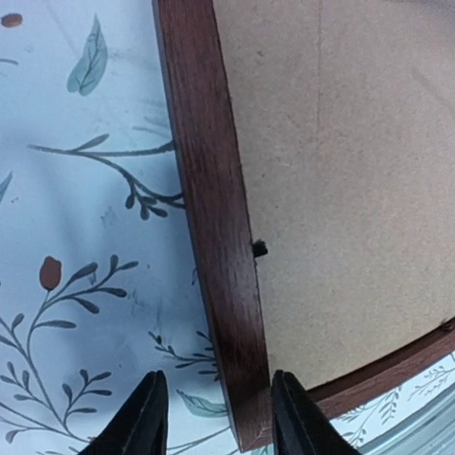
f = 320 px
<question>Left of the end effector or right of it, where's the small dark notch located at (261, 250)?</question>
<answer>right</answer>
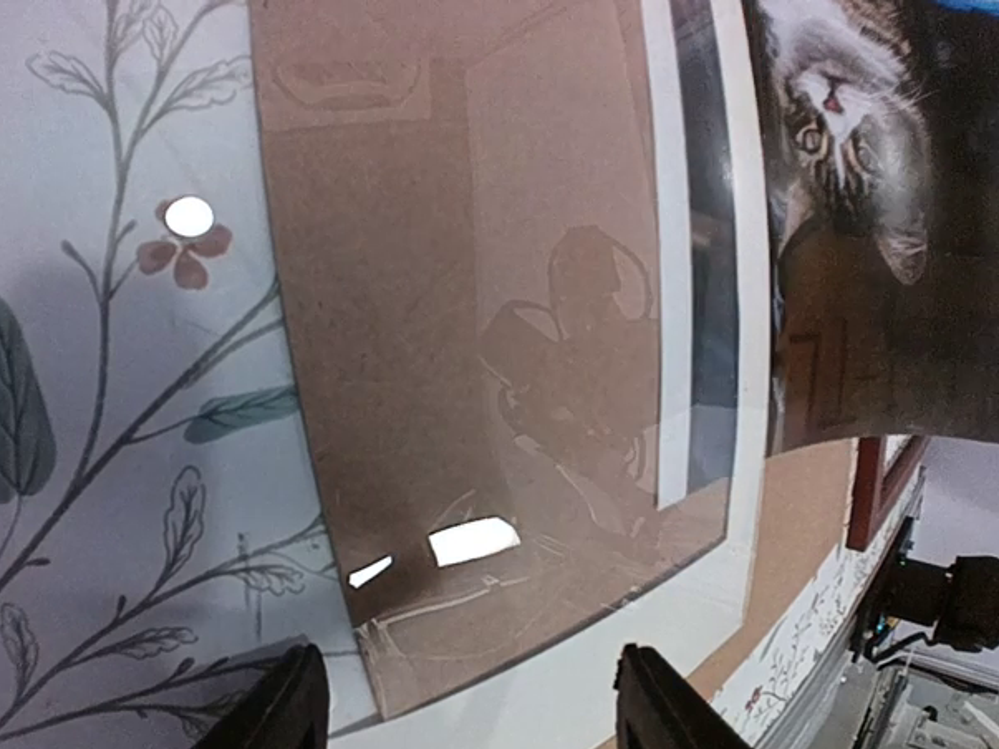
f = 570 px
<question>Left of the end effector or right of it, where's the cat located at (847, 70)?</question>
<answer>right</answer>
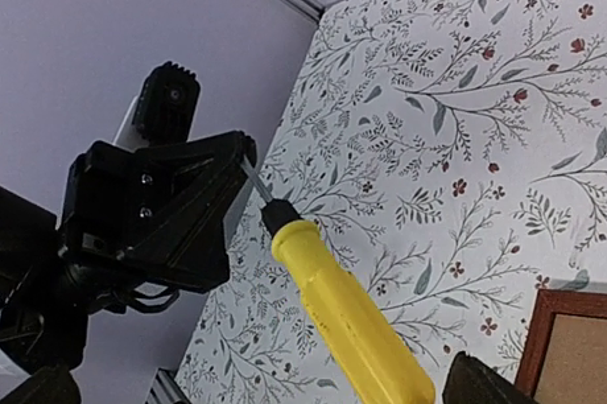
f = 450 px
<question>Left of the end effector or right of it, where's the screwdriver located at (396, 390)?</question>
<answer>right</answer>
